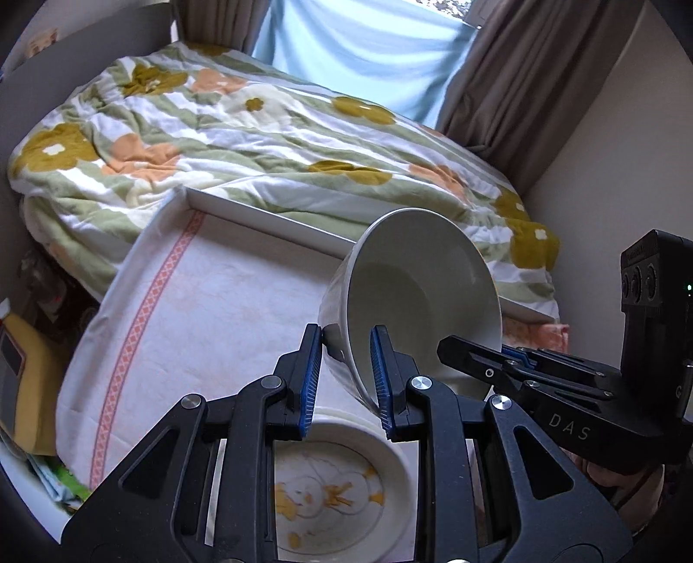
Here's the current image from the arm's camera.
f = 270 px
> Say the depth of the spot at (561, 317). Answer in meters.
roughly 0.784 m
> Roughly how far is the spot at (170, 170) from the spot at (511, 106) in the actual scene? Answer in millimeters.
roughly 1364 mm
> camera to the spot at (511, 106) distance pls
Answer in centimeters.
roughly 90.1 cm
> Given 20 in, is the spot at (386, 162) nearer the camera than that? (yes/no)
no
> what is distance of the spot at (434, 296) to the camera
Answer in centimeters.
roughly 16.4 cm
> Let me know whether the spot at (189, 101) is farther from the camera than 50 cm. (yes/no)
yes
